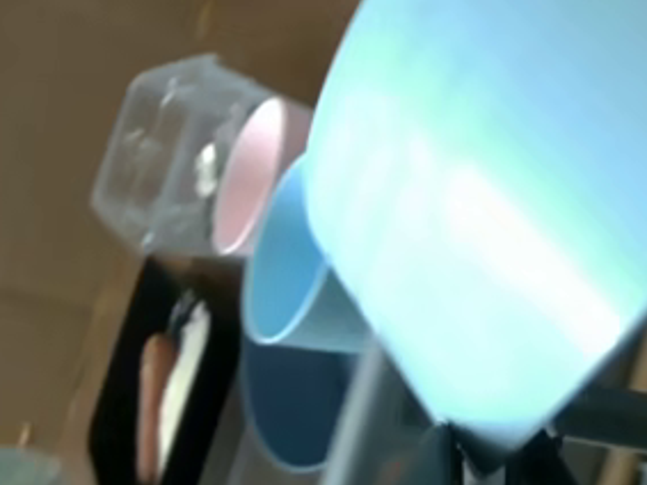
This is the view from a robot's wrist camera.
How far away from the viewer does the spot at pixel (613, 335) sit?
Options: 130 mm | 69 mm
69 mm
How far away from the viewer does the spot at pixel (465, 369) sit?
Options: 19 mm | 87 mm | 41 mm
87 mm
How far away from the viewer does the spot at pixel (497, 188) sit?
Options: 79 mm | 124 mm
79 mm
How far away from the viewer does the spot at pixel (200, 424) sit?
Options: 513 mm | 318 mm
513 mm
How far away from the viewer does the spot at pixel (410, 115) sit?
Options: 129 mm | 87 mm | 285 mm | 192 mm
87 mm
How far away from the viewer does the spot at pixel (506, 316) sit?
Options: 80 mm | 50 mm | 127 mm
80 mm
